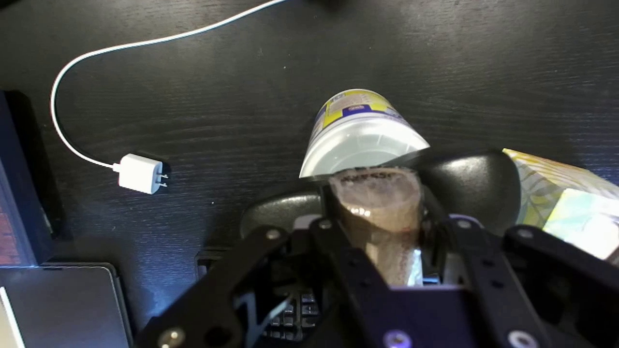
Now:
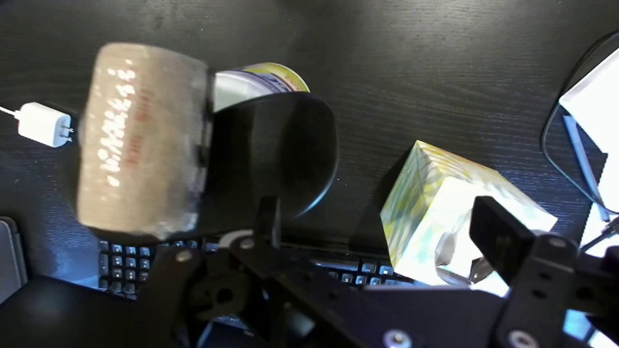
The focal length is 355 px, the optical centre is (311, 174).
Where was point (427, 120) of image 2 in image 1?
[513, 127]
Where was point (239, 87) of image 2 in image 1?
[392, 133]
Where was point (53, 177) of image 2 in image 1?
[148, 221]
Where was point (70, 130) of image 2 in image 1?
[164, 176]
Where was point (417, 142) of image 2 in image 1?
[505, 150]
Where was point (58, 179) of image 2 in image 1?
[152, 222]
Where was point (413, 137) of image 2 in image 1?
[502, 145]
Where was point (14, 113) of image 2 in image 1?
[112, 166]
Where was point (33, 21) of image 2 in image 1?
[124, 78]
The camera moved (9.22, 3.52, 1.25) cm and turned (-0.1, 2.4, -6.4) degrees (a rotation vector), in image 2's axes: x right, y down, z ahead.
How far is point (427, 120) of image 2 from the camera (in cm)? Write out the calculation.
Same point in image 1: (513, 127)
Lens distortion: small
Without the rotation = (513, 127) rotated by (0.1, -2.4, 6.4) degrees = (498, 149)
Shift in x = 498 - 427 = 71 px
Pixels from centre = 498 - 311 = 187 px
Depth = (focal length * move right - pixels from centre * move ahead) / shift = (355 * 9.22 - 187 * 1.25) / 71 = (3273.1 - 233.75) / 71 = 3039.35 / 71 = 42.8 cm
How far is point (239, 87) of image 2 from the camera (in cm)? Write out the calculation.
Same point in image 1: (392, 133)
Lens distortion: small
Without the rotation = (392, 133) rotated by (0.1, -2.4, 6.4) degrees = (381, 141)
Shift in x = 381 - 239 = 142 px
Pixels from centre = 381 - 311 = 70 px
Depth = (focal length * move right - pixels from centre * move ahead) / shift = (355 * 9.22 - 70 * 1.25) / 142 = (3273.1 - 87.5) / 142 = 3185.6 / 142 = 22.4 cm
